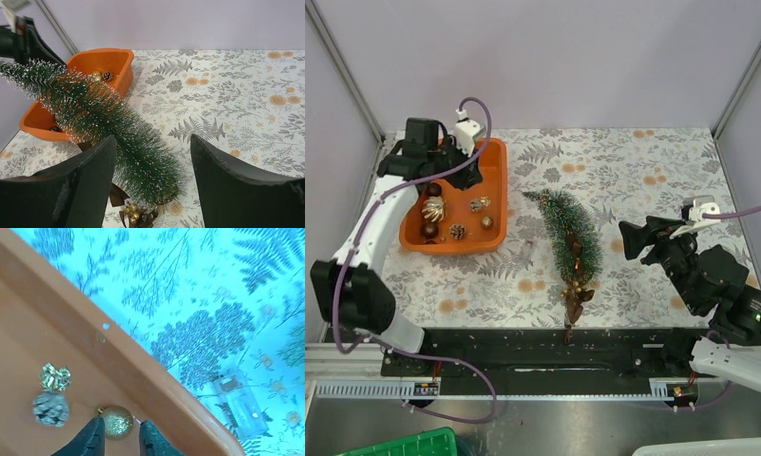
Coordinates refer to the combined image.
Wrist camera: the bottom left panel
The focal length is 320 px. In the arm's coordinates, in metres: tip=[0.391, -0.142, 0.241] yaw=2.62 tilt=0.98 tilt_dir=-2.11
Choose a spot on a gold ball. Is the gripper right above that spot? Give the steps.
Gold ball: pixel (116, 422)
Going straight down, the gripper lands at: (119, 423)
Error right in the image: about -0.003 m
Error up in the image: about 0.002 m
Image right, in the arm's axes = (cos(yaw), sin(yaw)) = (cos(2.62), sin(2.62)) = (-0.867, 0.498)
Image up, in the arm's axes = (-sin(yaw), cos(yaw)) = (-0.498, -0.867)
Move = error right * image right + error up * image up = -0.003 * (-0.867, 0.498) + 0.002 * (-0.498, -0.867) = (0.002, -0.003) m
New position = tip + move = (0.391, -0.142) + (0.002, -0.003) = (0.393, -0.145) m
Distance to move = sqrt(0.002^2 + (-0.003)^2) = 0.004 m
Lined up (within 0.02 m)? 0.004 < 0.02, so yes
